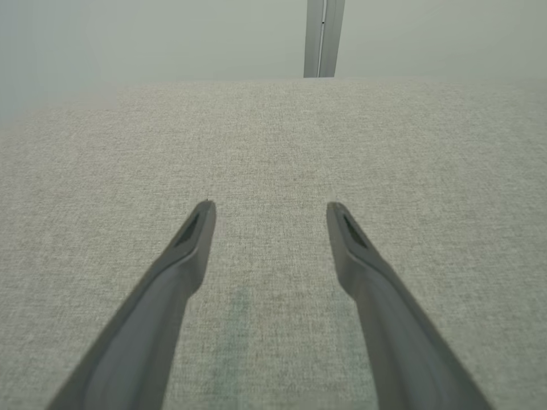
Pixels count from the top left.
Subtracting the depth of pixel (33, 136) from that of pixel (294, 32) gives 315 mm.
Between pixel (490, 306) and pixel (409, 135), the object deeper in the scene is pixel (409, 135).
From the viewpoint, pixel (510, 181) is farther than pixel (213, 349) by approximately 67 mm.
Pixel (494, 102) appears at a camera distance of 279 mm.
